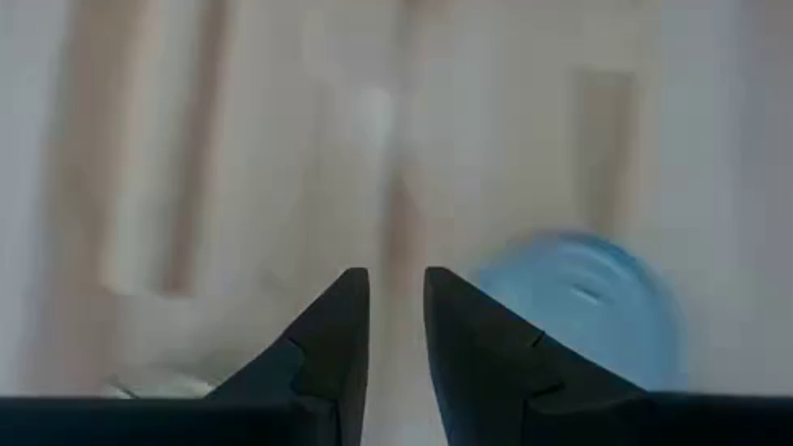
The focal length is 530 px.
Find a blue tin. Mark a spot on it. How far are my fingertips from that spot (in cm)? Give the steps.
Where the fingertips would meet: pixel (402, 294), depth ≈ 11.0 cm
Blue tin: pixel (578, 304), depth ≈ 25.1 cm
Ahead = object depth - fingertip depth = 25.1 - 11.0 = 14.1 cm
Right of the fingertips ≈ 9.8 cm
Down from the fingertips ≈ 2.9 cm
Total distance = sqrt(ahead^2 + right^2 + down^2) = sqrt(14.1^2 + 9.8^2 + 2.9^2) = 17.4 cm
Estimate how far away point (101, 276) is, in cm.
25.3
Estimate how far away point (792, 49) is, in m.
0.27
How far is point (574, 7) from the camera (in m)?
0.27
